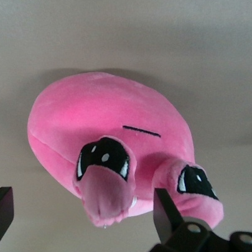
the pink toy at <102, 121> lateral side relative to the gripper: Right
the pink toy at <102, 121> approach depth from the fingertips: 5 centimetres
